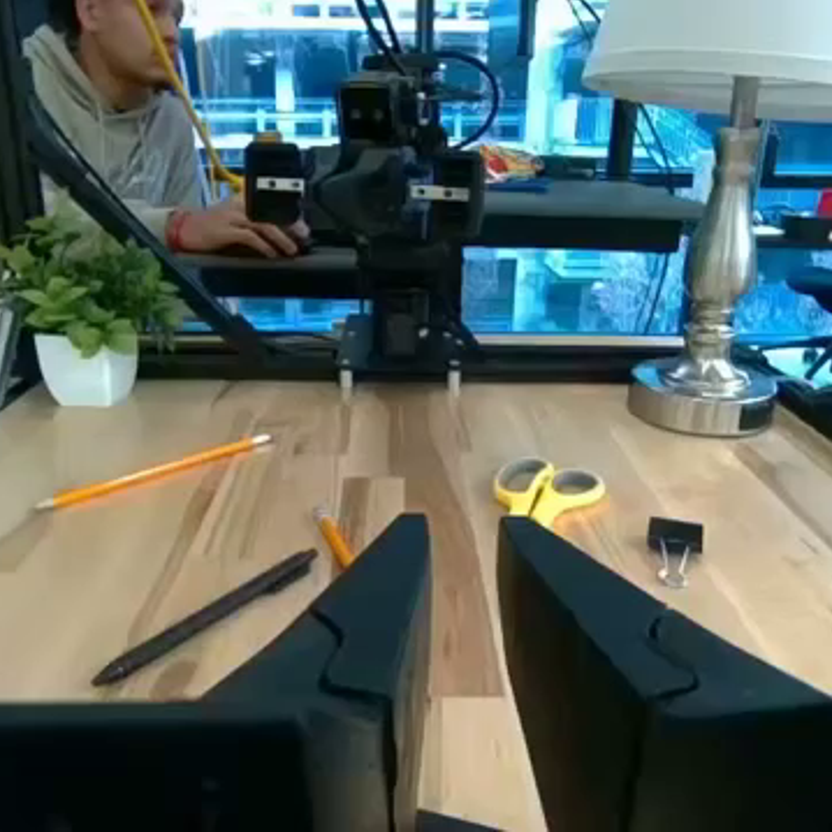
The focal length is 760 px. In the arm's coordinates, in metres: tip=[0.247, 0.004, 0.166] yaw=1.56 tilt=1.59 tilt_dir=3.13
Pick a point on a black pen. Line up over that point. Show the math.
Black pen: pixel (290, 568)
Where the gripper would land: below the image
Offset right in the image ≈ -0.070 m
Offset up in the image ≈ 0.281 m
Image right, in the arm's axes = (cos(yaw), sin(yaw)) = (cos(1.56), sin(1.56)) = (0.011, 1.000)
Image up, in the arm's axes = (-sin(yaw), cos(yaw)) = (-1.000, 0.011)
Move = offset right * image right + offset up * image up = -0.070 * (0.011, 1.000) + 0.281 * (-1.000, 0.011) = (-0.282, -0.067) m
Target = tip + move = (0.247, 0.004) + (-0.282, -0.067) = (-0.035, -0.063) m
Distance to move = sqrt((-0.282)^2 + (-0.067)^2) = 0.290 m
Already lined up (within 0.02 m)? 0.290 >= 0.02, so no
